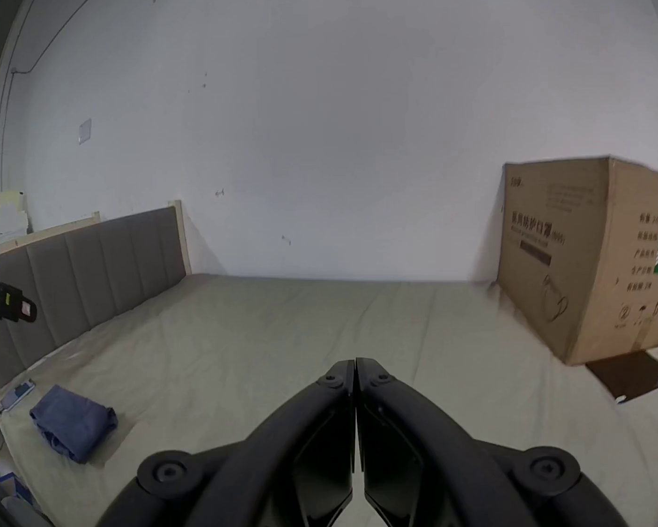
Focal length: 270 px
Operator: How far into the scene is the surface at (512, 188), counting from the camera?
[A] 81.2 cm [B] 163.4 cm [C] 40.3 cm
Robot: [A]
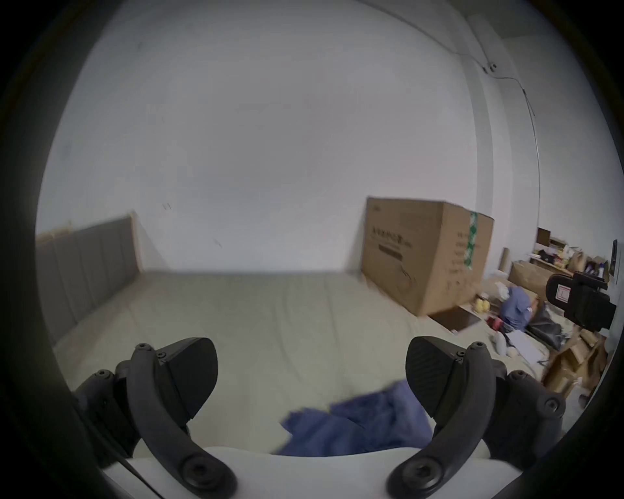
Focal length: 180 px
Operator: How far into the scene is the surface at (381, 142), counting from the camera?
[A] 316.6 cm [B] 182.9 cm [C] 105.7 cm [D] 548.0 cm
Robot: [C]
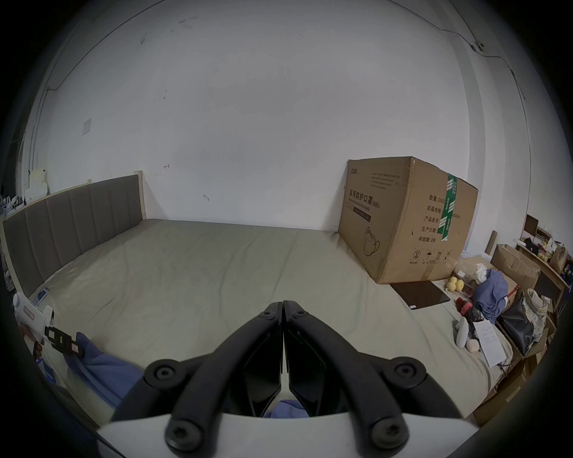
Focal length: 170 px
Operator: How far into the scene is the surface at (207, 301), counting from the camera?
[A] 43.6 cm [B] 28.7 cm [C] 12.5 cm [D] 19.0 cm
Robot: [A]
